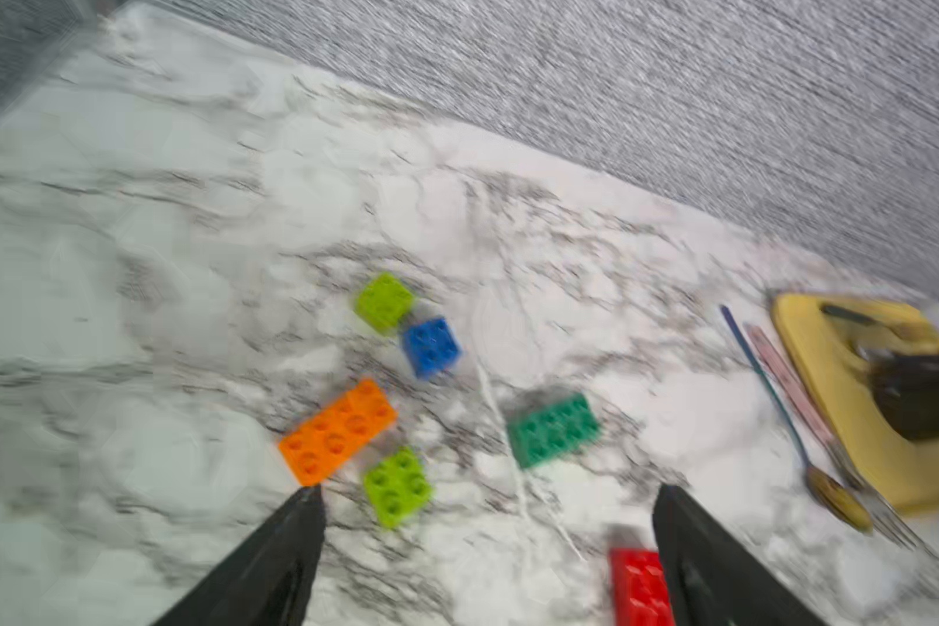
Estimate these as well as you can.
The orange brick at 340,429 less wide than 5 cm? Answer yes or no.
Yes.
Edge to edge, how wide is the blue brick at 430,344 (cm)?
3.3 cm.
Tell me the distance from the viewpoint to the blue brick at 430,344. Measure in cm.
27.5 cm.
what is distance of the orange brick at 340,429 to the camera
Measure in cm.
23.8 cm.
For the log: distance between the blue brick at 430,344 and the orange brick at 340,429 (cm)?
7.6 cm.
